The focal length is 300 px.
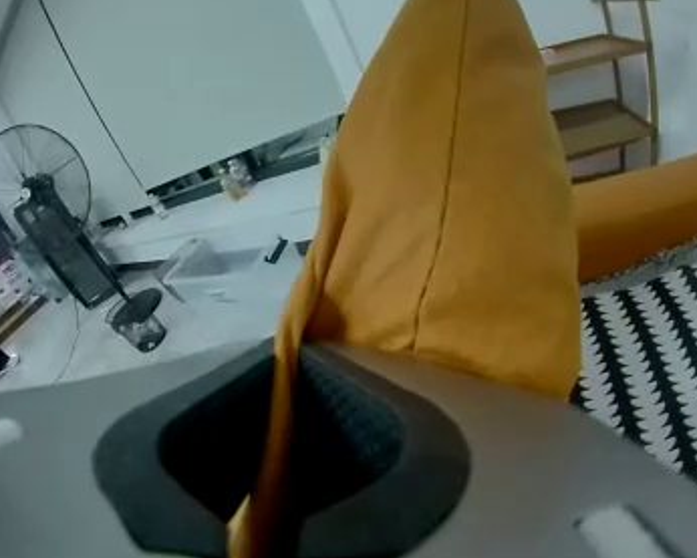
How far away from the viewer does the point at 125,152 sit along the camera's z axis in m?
1.617

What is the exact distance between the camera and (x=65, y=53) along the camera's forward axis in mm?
1097

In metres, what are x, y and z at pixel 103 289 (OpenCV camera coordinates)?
(-2.011, 0.207, 2.104)

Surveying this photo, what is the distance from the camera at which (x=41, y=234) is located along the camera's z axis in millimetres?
1616

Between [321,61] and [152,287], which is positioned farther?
[152,287]

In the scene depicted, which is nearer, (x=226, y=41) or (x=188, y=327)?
(x=226, y=41)

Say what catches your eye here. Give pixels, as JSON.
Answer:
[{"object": "orange sofa", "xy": [673, 184]}, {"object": "wooden shelf", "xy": [617, 83]}]

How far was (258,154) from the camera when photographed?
171.3 centimetres

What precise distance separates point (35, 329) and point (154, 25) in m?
3.120

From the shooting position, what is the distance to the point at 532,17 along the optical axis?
66.6cm

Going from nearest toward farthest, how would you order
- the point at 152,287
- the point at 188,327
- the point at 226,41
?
the point at 226,41
the point at 188,327
the point at 152,287

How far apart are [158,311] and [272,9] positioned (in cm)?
183.0

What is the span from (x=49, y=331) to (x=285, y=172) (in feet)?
8.654

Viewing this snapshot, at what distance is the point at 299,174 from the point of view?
1.514 metres

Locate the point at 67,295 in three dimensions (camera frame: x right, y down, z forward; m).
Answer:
(-2.931, 0.381, 2.497)

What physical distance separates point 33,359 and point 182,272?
1836 mm

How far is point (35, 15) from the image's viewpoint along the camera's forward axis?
868 millimetres

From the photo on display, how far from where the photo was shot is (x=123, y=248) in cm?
213.5
